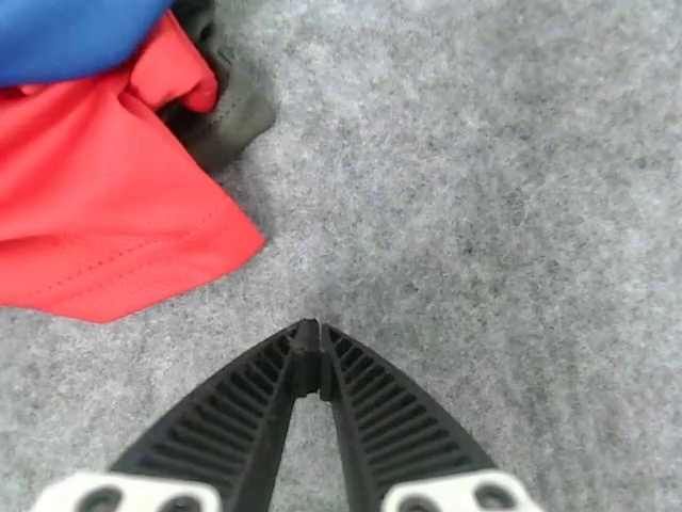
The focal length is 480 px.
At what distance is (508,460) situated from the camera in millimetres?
132

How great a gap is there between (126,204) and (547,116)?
117 millimetres

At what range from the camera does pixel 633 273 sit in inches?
5.34

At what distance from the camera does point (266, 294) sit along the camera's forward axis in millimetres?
139

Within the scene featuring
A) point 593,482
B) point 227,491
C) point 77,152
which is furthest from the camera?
point 593,482

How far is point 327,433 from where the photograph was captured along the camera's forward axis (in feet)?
0.44

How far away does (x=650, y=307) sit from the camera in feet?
0.44

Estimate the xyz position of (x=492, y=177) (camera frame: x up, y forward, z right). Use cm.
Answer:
(2.3, 14.0, 4.1)

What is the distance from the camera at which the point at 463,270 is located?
13.8 centimetres

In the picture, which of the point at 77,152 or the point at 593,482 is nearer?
the point at 77,152

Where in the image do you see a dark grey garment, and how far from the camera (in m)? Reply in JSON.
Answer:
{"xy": [230, 118], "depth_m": 0.135}

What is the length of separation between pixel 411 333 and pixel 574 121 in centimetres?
7.8

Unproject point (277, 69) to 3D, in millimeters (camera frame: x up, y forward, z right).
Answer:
(56, 145, -22)

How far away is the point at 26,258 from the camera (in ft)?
0.38

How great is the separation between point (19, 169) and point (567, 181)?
0.14 m

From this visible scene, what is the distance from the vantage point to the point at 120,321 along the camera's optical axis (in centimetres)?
14.0

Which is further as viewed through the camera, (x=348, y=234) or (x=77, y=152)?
(x=348, y=234)

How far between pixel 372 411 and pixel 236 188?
0.260ft
